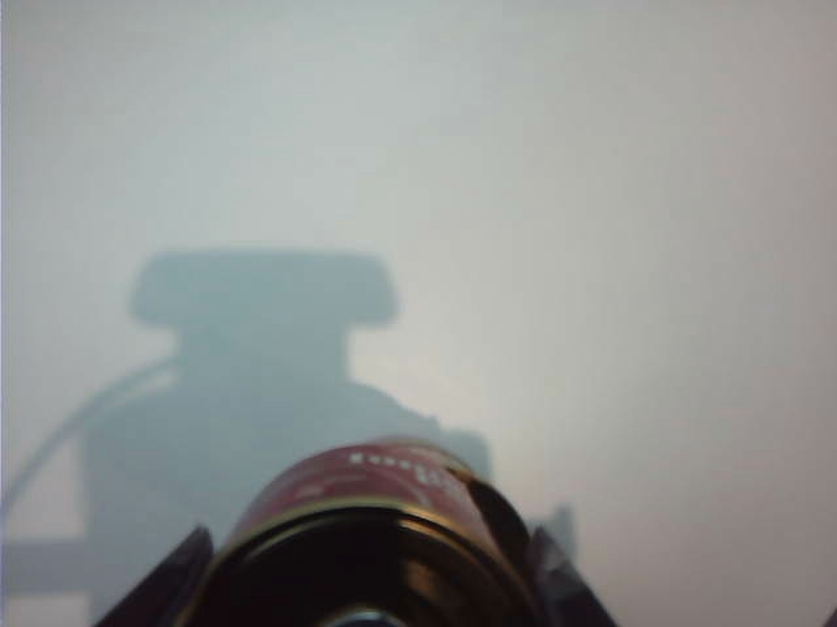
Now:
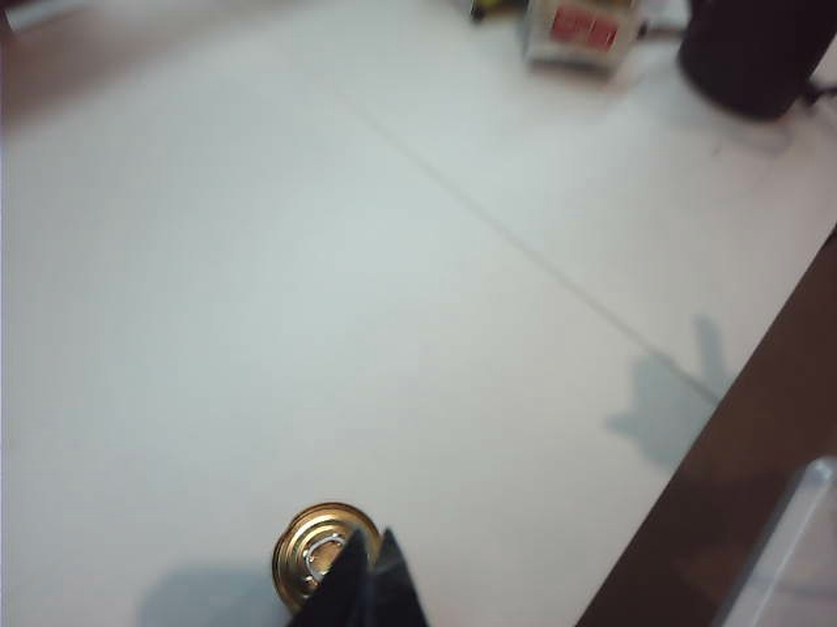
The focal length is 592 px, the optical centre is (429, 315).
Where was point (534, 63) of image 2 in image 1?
out of view
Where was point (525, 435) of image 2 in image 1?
[775, 250]
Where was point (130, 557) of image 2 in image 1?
[16, 480]
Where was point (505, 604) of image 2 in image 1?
[720, 562]
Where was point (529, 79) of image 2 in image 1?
out of view
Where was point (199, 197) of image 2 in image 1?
out of view
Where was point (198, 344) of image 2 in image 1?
[102, 43]
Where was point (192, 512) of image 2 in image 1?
[128, 396]
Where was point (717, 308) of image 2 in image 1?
out of view
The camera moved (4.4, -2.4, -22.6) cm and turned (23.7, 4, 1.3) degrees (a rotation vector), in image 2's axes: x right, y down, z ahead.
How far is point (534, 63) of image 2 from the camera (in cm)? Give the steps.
Same point in image 1: out of view, so can't triangulate
Depth ≈ 67.8 cm
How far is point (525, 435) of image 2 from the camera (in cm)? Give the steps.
Same point in image 1: (775, 250)
Lens distortion: small
Without the rotation = (775, 250) rotated by (-23.7, -4, -1.3) degrees = (734, 491)
Disparity in x = 734 - 525 = 209 px
Pixels from centre = 734 - 429 = 305 px
Depth = (focal length · move right - pixels from centre · move ahead) / disparity = (592 · 4.4 - 305 · (-22.6)) / 209 = (2604.8 - (-6893)) / 209 = 9497.8 / 209 = 45.4 cm
